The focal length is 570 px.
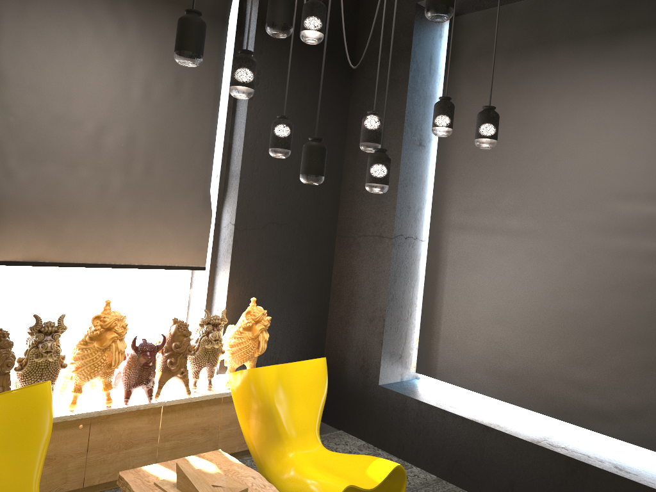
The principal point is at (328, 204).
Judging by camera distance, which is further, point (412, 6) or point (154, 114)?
point (412, 6)

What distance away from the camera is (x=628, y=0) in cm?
391

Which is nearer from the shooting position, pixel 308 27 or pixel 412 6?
pixel 308 27

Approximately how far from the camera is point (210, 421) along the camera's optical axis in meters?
3.92

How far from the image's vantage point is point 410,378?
492 centimetres

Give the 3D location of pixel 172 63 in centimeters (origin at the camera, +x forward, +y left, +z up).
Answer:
(428, 117, 107)

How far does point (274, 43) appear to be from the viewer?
4635mm

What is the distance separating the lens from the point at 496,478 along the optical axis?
3816 millimetres

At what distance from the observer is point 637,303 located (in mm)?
3676

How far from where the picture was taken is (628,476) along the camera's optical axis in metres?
3.26

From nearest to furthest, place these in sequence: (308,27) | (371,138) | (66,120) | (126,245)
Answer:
1. (308,27)
2. (371,138)
3. (66,120)
4. (126,245)

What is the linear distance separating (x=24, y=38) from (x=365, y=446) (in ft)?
12.7

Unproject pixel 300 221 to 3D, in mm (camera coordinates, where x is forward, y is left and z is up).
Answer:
(4902, 236, -147)

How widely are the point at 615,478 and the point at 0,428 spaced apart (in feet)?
10.7

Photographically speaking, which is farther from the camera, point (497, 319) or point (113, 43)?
point (497, 319)

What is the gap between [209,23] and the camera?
14.7ft

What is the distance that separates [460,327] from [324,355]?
1.28 metres

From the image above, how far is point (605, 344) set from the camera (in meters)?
3.79

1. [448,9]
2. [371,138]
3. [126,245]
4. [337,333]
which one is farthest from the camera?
[448,9]

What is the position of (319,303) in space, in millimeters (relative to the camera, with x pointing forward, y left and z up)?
(5094, 72, -890)

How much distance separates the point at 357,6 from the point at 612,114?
8.12 feet

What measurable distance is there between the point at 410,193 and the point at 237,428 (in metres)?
2.30

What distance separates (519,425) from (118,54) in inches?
151
